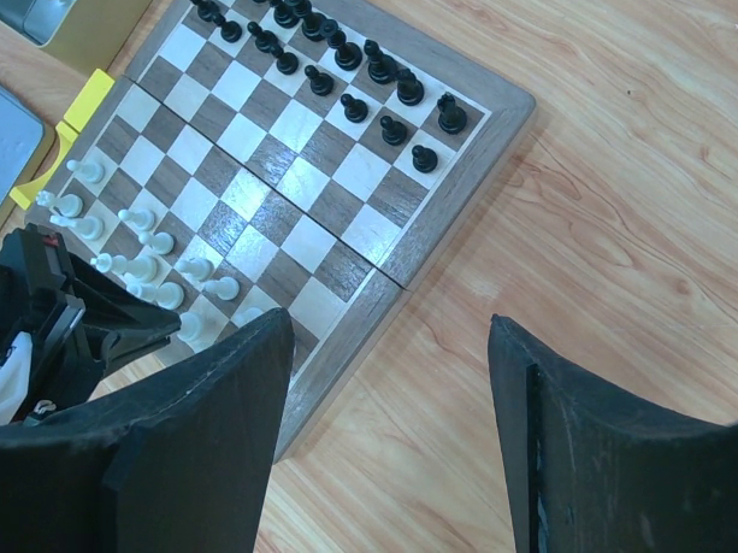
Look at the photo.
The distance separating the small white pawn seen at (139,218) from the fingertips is thirty centimetres.
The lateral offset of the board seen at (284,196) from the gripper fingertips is eight centimetres left.
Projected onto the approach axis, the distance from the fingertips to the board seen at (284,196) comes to eighteen centimetres.
